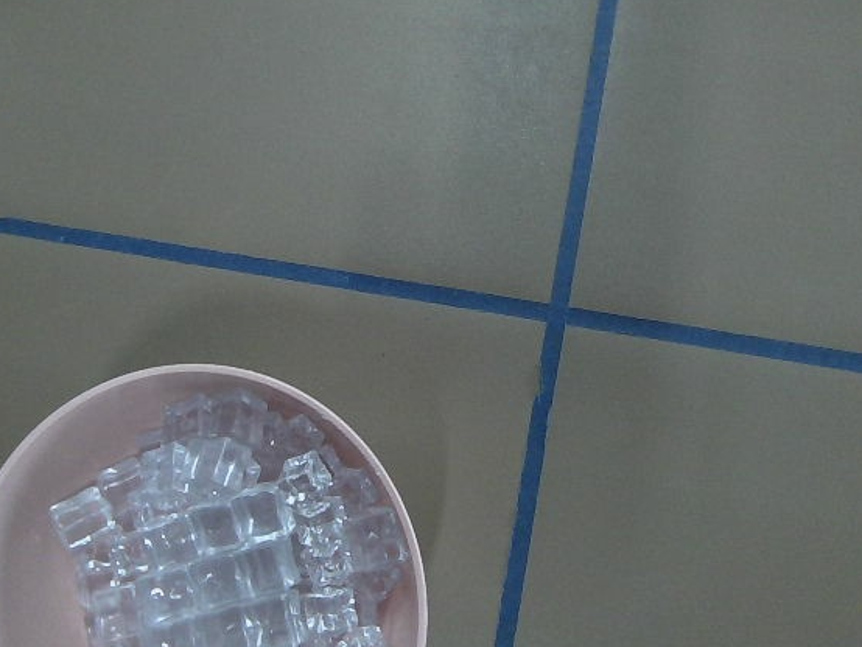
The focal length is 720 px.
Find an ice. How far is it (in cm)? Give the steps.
Location: (81, 514)
Opposite edges: (72, 497), (91, 534)
Apparent size = √((91 − 72)² + (534 − 497)²) = 42 px
Actual size ≈ 2.1 cm
Distance from the camera = focal length × actual size ÷ apparent size = 720 × 2.1 ÷ 42 = 36.0 cm
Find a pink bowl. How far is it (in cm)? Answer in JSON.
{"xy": [22, 644], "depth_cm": 33.4}
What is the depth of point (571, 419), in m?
0.39
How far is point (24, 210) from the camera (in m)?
0.43
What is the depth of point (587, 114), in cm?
40.2
